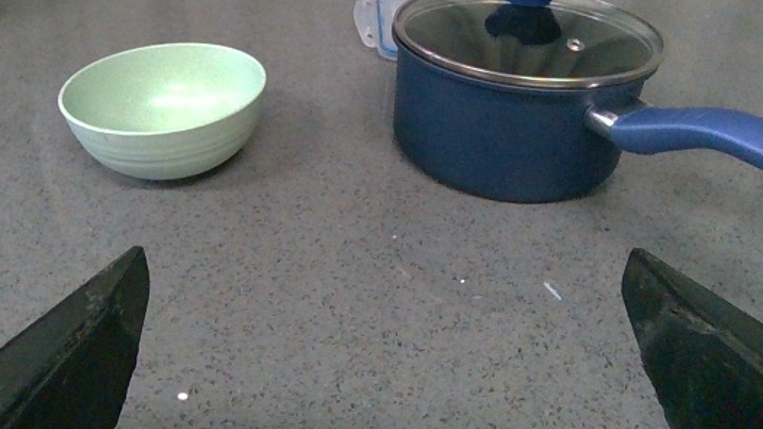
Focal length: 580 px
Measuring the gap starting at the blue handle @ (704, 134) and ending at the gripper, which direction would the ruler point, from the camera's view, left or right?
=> left
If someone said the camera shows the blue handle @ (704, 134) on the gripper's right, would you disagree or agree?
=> agree
